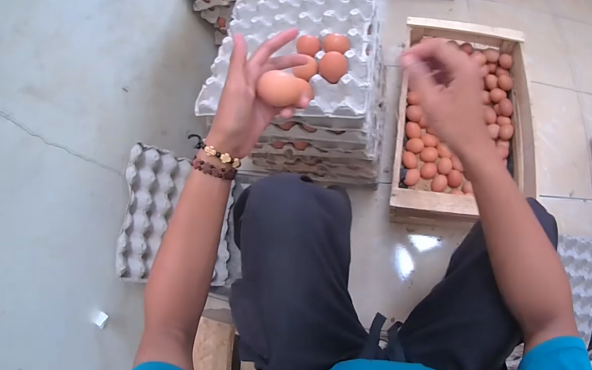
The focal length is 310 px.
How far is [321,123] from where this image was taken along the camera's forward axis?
50.3 centimetres

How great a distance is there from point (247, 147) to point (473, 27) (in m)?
0.750

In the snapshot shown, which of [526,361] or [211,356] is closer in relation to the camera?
[526,361]

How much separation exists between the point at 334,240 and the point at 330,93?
0.227m

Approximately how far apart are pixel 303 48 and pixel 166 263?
377mm

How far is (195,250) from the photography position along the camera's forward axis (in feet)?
1.069

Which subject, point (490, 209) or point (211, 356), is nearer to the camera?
point (490, 209)

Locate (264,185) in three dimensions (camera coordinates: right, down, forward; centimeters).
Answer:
(-3.9, 0.0, 39.0)

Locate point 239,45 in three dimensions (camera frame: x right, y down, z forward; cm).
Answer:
(-6.1, -14.0, 29.3)

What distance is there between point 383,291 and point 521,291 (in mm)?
517

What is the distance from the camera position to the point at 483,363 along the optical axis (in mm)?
311

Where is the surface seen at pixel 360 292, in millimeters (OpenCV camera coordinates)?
(160, 277, 757)

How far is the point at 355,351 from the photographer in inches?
16.50

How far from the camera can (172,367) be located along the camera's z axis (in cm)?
25.2

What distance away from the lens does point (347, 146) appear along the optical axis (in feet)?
1.853

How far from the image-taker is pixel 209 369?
0.633 meters

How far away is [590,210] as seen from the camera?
24.94 inches

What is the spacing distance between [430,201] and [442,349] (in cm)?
31.1

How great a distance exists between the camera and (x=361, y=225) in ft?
2.649

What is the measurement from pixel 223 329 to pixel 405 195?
50.0 cm
